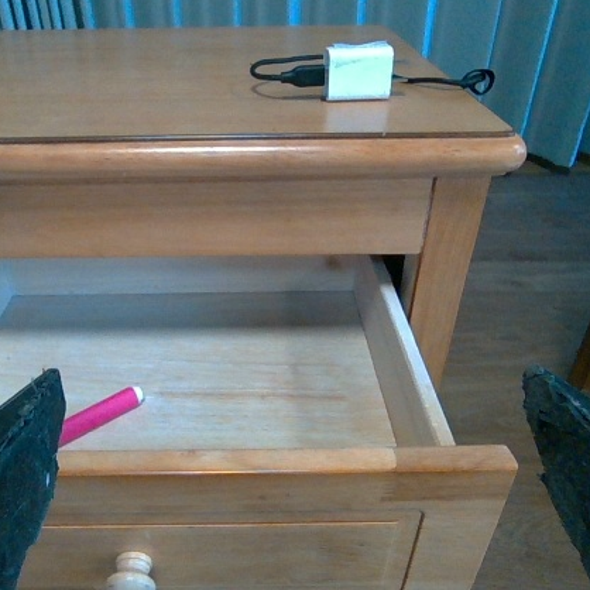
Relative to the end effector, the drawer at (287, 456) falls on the right.
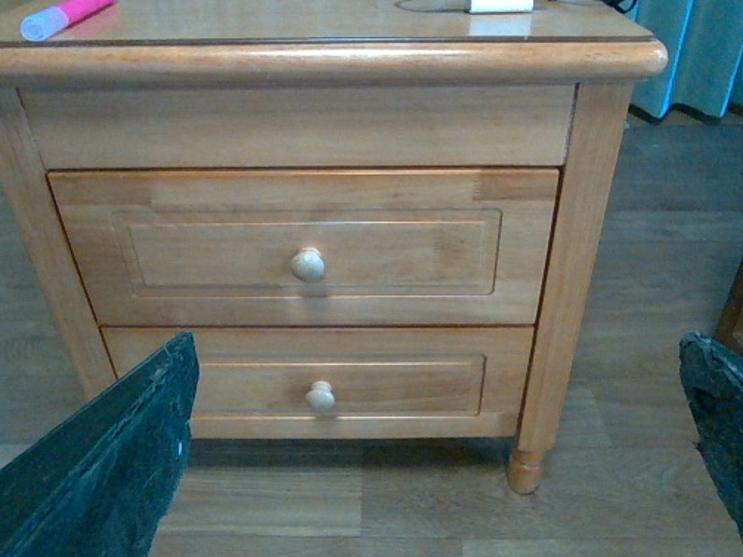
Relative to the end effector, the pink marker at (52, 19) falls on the left.
